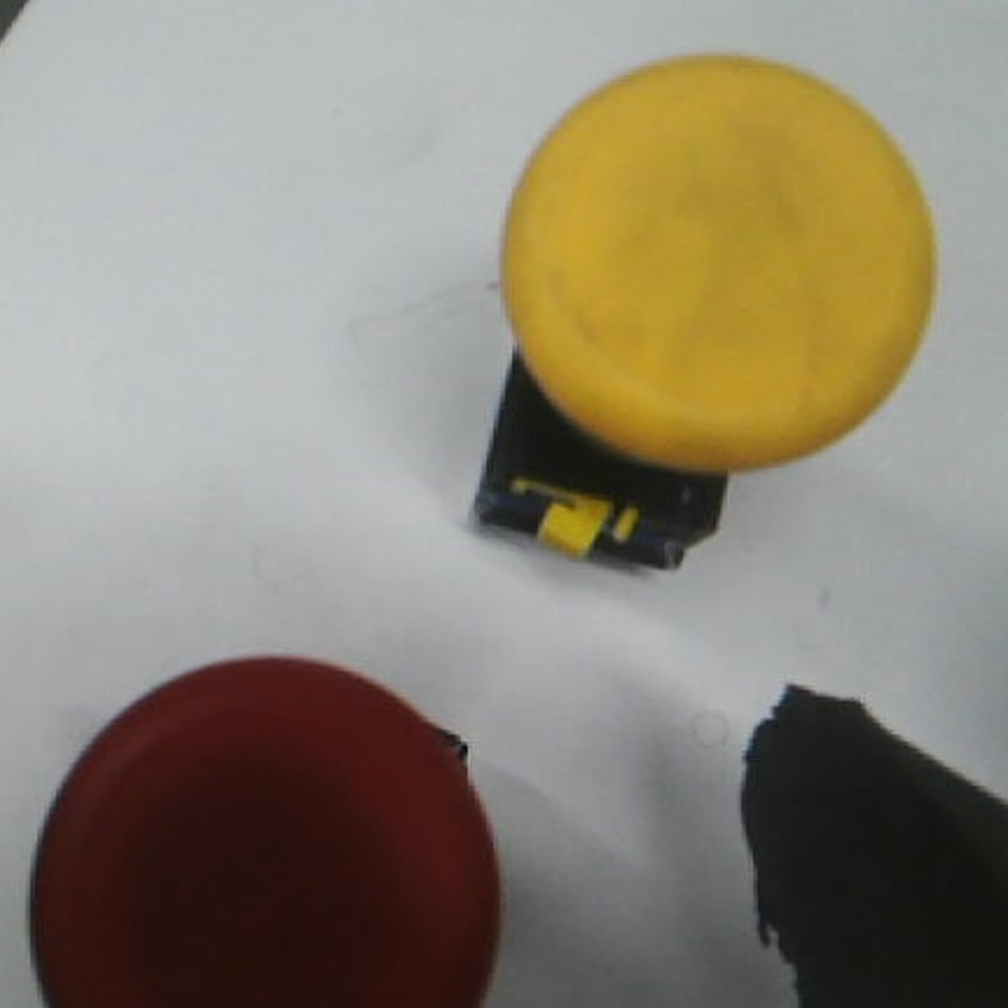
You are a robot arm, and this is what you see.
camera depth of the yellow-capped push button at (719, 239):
4.0 in
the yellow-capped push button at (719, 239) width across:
1.5 in
